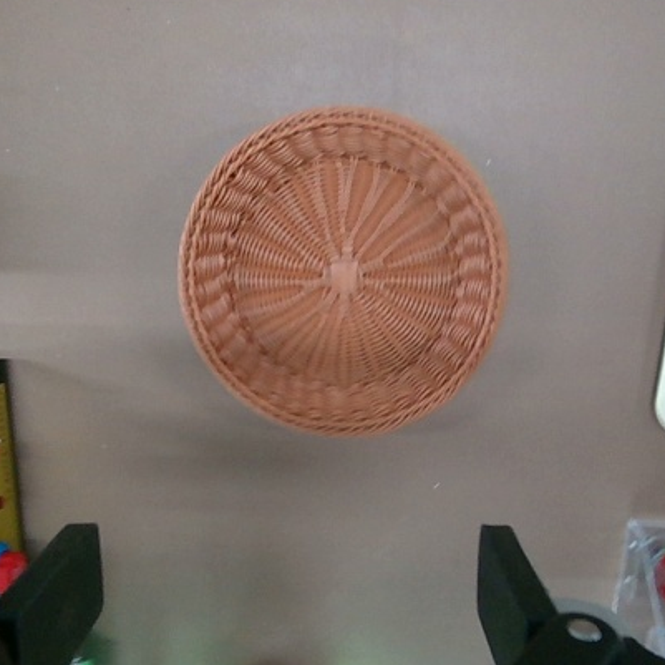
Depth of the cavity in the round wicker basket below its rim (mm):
46
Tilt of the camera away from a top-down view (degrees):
12
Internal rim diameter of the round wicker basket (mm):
273
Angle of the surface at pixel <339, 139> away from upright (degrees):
35
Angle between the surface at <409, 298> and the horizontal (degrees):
2
